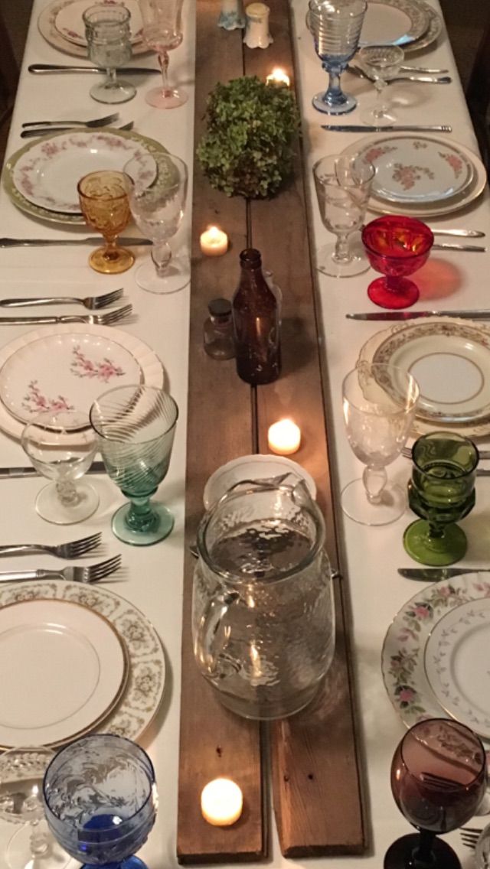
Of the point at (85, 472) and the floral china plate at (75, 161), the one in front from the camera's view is the point at (85, 472).
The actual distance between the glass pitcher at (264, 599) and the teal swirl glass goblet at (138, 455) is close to 0.3 m.
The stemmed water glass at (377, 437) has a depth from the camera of 1.6 m.
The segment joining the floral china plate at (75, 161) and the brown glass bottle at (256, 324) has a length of 0.5 m.
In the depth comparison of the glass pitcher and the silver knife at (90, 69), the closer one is the glass pitcher.
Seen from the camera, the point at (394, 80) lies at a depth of 2.4 m.
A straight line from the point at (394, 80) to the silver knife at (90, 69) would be 0.5 m long.
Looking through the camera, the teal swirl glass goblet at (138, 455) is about 1.6 m away.
